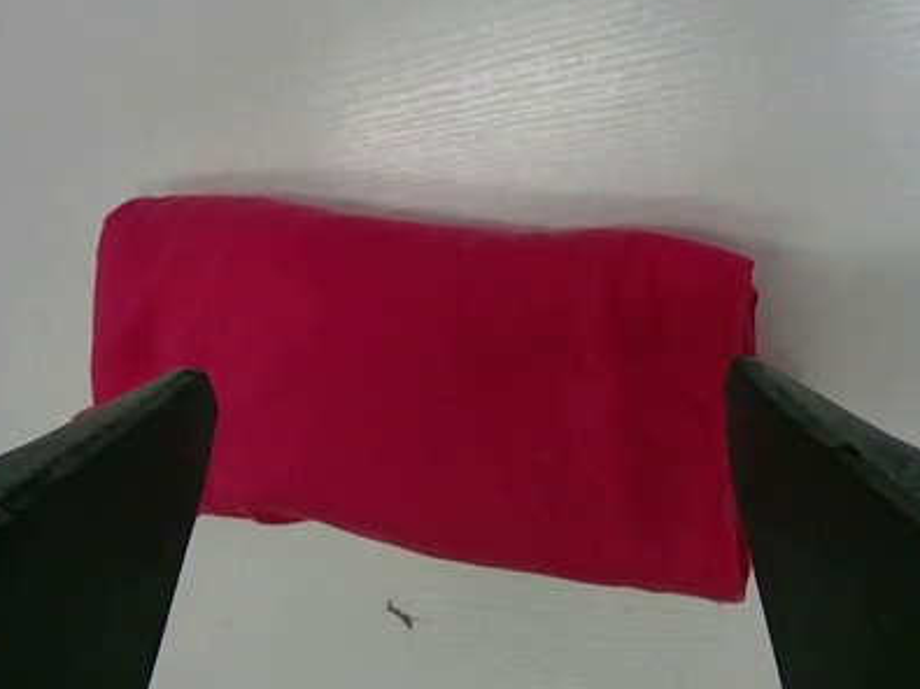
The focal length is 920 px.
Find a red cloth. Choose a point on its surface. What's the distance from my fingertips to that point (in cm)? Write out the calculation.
Where the fingertips would meet: pixel (466, 386), depth ≈ 14.9 cm
Red cloth: pixel (497, 399), depth ≈ 26.1 cm
Ahead = object depth - fingertip depth = 26.1 - 14.9 = 11.2 cm
Right of the fingertips ≈ 0.5 cm
Down from the fingertips ≈ 1.8 cm
Total distance = sqrt(ahead^2 + right^2 + down^2) = sqrt(11.2^2 + 0.5^2 + 1.8^2) = 11.4 cm
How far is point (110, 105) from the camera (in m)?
0.340
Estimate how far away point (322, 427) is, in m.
0.280
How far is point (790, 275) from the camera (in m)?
0.267
